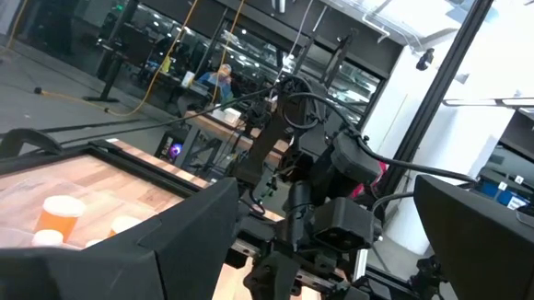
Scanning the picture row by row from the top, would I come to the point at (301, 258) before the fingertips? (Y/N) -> N.
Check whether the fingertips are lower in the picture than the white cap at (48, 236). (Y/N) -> N.
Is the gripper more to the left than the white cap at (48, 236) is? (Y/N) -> N
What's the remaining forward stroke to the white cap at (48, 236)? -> About 7.2 inches, forward only.
